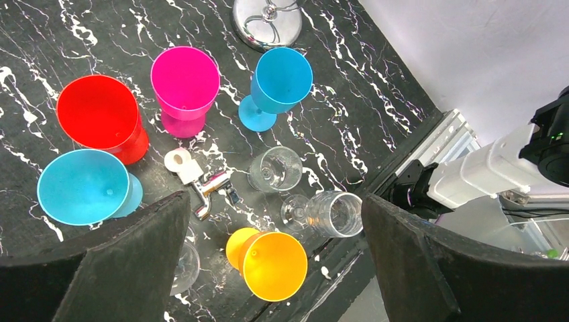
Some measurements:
Prompt: Of the red cup seen at 97,113 or the pink cup seen at 184,73, which one would someone be wrong to call the one on the right in this photo?
Options: the red cup | the pink cup
Response: the red cup

Prompt: Sweeping your eyes across this photo in one direction, from which side, right or left, should you start so that the pink cup seen at 184,73 is seen before the red cup seen at 97,113?
Options: right | left
Response: right

